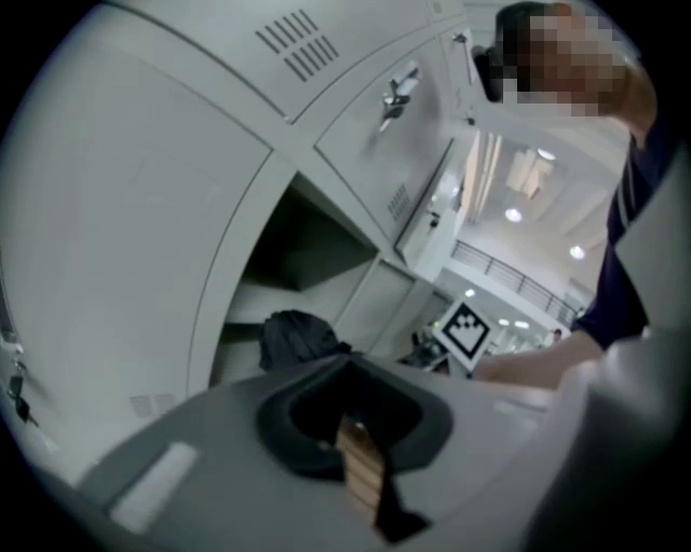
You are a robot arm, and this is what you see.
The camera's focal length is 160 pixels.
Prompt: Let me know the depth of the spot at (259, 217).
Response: The camera is 12.6 centimeters from the spot at (259, 217).

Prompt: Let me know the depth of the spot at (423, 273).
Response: The camera is 70.1 centimeters from the spot at (423, 273).

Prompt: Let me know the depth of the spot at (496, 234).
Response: The camera is 512.3 centimeters from the spot at (496, 234).

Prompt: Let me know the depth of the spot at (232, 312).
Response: The camera is 21.6 centimeters from the spot at (232, 312).

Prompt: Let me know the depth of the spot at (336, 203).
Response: The camera is 18.1 centimeters from the spot at (336, 203).

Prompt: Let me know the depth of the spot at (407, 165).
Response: The camera is 24.7 centimeters from the spot at (407, 165).

